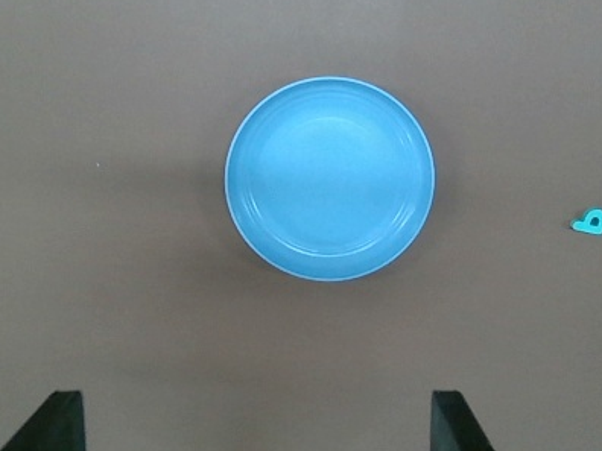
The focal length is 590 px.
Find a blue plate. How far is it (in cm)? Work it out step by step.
Location: (330, 163)
Edges: (225, 179), (434, 179)
Size in the image = 434 - 225 = 209 px
True size: about 19.6 cm
Depth = focal length * true size / size in the image = 590 * 19.6 / 209 = 55.3 cm
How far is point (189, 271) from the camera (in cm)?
59.5
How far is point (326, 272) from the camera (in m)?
0.58
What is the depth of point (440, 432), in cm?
14.0
